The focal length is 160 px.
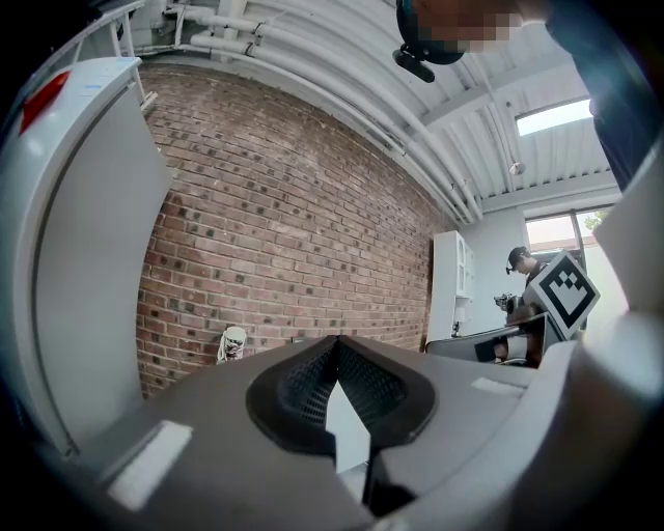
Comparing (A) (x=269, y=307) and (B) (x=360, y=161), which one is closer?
(A) (x=269, y=307)

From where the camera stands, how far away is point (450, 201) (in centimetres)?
176.4

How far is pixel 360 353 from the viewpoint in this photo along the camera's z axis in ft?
0.268

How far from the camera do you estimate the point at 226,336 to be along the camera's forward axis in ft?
1.686

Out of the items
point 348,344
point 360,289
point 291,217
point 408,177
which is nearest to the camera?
point 348,344

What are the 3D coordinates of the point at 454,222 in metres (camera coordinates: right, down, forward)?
(2.051, -0.675, 2.207)

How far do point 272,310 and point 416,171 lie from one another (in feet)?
6.170

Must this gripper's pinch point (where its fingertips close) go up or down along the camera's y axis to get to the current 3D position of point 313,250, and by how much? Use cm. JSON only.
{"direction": "up", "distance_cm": 12.0}

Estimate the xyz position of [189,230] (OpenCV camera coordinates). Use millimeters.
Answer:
(-629, -140, 540)

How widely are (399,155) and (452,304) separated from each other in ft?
5.001

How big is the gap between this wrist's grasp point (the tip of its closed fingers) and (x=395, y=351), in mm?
40

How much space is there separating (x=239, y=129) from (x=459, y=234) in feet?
6.650

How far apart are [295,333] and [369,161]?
137.5cm

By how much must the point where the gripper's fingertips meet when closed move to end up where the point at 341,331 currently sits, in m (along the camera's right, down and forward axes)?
(0.047, 0.368, 0.801)

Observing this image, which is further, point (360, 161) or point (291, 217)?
point (360, 161)

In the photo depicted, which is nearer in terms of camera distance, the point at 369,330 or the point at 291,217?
the point at 291,217

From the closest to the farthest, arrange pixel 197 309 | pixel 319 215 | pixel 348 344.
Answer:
pixel 348 344
pixel 197 309
pixel 319 215

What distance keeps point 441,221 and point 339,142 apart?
1679 millimetres

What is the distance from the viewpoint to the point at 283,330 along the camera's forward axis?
735mm

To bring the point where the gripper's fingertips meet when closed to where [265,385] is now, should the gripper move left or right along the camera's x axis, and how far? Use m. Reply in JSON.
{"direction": "left", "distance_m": 0.036}

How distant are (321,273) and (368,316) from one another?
1.550 feet

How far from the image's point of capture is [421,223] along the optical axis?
4.947ft

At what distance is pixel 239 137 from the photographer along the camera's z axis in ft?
2.123

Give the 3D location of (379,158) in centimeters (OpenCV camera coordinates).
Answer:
(41.9, -94.5, 123.5)

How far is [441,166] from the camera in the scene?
130.9 centimetres

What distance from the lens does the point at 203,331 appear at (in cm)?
54.4

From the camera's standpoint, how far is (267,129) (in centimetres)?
72.9
